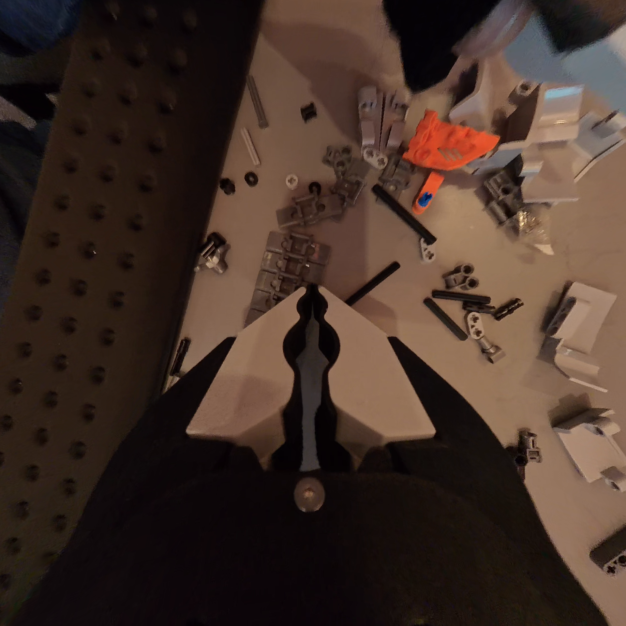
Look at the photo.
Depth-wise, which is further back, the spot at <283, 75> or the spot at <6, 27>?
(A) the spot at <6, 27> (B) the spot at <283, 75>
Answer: A
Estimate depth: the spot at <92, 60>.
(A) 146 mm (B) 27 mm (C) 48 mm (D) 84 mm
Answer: A
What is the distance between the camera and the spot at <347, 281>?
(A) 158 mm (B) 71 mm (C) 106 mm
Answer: A
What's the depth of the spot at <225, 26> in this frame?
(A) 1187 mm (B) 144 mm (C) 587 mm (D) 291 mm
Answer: B
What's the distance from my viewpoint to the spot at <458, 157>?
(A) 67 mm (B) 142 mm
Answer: B
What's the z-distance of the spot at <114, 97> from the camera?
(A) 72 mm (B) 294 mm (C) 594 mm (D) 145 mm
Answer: D
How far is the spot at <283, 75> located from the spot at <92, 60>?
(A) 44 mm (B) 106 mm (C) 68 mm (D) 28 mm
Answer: B
